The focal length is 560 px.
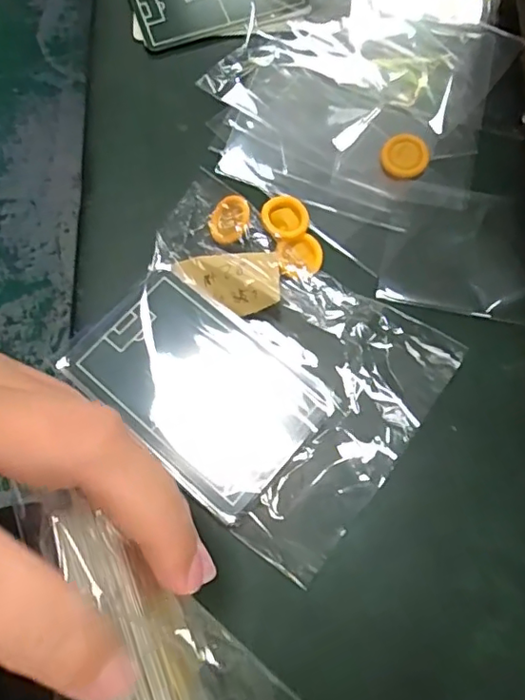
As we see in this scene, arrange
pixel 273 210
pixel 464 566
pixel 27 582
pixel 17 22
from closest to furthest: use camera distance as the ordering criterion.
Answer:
pixel 27 582, pixel 464 566, pixel 273 210, pixel 17 22

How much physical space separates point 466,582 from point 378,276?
120mm

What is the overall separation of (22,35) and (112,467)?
147.0 centimetres

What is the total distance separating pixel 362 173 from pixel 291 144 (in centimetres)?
3.5

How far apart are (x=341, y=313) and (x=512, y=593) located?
0.114m

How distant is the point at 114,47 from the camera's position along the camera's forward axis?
27.3 cm

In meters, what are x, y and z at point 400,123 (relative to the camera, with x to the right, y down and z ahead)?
(0.062, -0.102, 0.252)

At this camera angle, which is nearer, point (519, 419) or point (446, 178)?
point (519, 419)

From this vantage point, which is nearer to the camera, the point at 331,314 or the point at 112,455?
the point at 112,455

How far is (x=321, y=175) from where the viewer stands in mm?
251

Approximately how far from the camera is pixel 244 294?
224 millimetres

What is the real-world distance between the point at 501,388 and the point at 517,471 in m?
0.031

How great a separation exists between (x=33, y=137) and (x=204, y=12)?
1.027 metres

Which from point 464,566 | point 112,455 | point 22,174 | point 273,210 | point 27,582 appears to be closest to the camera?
point 27,582

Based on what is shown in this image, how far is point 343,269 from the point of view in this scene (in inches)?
9.19

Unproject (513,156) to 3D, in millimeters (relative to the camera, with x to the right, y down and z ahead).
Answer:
(111, -86, 248)

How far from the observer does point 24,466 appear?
4.79 inches

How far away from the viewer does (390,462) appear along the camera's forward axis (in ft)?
0.685

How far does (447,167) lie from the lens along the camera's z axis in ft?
0.808

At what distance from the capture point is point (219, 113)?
0.852 feet

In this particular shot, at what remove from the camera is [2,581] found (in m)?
0.096

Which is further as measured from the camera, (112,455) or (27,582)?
(112,455)

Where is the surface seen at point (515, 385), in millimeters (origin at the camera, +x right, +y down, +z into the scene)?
(96, 14, 214)
